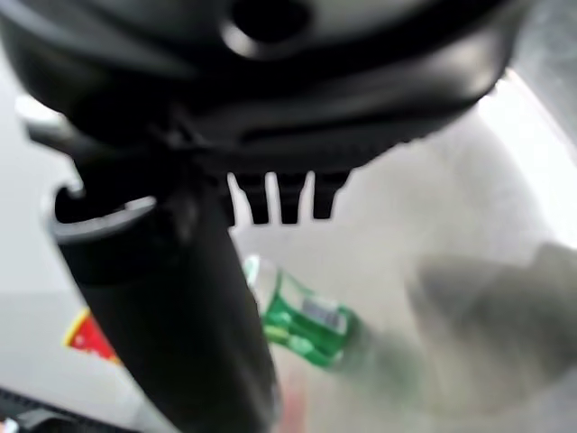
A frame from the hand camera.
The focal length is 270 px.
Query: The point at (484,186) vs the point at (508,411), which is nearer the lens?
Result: The point at (508,411)
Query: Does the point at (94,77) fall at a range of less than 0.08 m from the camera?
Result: Yes
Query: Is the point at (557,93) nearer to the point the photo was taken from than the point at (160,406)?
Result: No
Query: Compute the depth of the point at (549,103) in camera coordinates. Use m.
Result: 0.164 m
